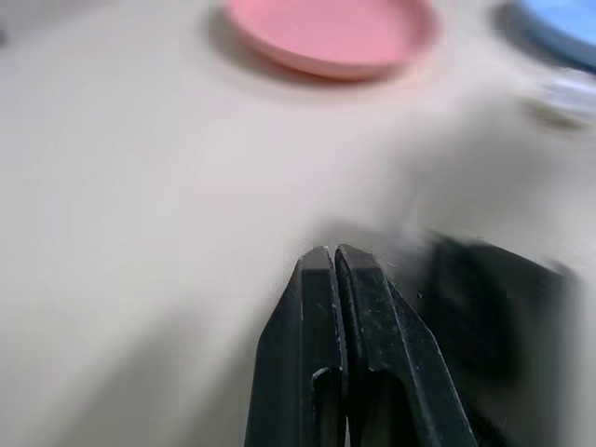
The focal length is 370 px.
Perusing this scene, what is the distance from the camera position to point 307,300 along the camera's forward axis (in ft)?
0.225

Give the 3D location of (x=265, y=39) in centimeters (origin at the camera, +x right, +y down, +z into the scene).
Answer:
(-2.4, -13.9, 27.3)

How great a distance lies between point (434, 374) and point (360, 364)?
12 millimetres

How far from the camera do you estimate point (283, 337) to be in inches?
2.49

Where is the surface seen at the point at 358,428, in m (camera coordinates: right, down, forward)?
(0.011, 0.036, 0.064)

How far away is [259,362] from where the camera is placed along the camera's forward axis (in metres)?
0.061

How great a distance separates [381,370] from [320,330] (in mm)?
12

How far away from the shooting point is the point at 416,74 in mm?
314

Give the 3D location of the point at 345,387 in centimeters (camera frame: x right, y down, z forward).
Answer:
(0.8, 2.7, 6.1)

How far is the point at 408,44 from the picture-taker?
0.316 m

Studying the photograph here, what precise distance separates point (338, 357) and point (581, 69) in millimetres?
387

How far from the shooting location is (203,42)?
0.310m

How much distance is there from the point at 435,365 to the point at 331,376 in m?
0.017

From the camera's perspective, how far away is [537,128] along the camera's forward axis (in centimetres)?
27.8

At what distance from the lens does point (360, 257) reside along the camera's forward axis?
8.2 centimetres

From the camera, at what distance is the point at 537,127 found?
0.916 ft
